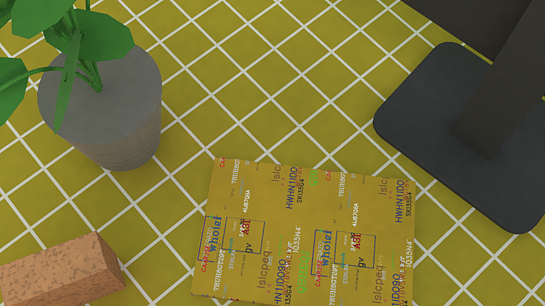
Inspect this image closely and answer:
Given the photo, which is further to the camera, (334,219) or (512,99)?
(334,219)

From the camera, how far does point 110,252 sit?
620 millimetres

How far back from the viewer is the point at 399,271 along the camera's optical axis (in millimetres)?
644

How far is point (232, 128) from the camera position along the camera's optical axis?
722 millimetres

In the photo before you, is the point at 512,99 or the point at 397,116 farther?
the point at 397,116

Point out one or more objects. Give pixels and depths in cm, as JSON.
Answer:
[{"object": "book", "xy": [305, 237], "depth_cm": 65.7}]

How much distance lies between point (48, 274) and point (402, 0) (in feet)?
1.473

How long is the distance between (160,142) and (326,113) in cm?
20.2

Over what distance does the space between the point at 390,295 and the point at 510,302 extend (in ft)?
0.426

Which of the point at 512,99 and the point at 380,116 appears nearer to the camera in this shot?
the point at 512,99

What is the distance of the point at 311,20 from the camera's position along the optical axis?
78.9 centimetres

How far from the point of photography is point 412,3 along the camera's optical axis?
25.04 inches

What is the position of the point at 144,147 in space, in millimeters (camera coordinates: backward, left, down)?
(-654, 138, -6)

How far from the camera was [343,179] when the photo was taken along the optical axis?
68.6cm

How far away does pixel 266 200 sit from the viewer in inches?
26.56

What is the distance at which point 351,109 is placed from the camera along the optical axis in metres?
0.735

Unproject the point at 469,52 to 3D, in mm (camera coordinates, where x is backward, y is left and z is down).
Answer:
(-760, -248, -126)

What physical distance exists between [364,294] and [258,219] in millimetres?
138
